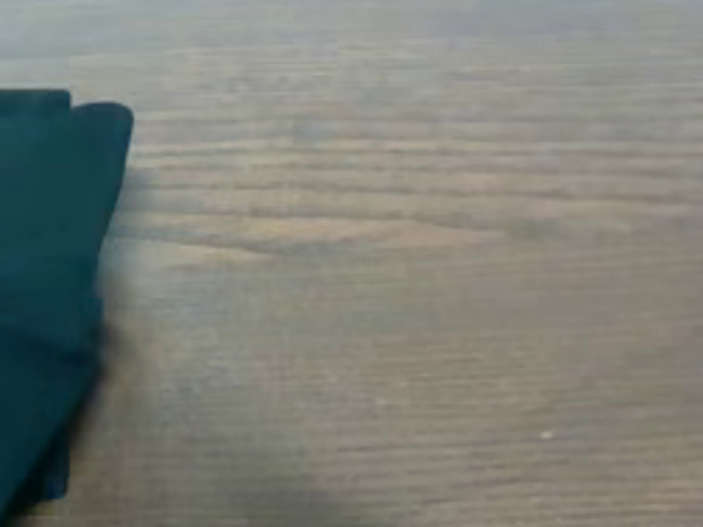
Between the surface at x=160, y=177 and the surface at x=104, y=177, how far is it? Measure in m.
0.076
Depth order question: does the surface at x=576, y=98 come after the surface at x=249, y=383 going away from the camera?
yes
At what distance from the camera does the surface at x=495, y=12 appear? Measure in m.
0.448
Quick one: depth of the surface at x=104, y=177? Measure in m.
0.271
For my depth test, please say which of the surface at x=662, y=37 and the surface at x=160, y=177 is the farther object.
surface at x=662, y=37
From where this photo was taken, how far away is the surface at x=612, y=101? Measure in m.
0.400
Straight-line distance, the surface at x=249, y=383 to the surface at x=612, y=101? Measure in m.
0.211
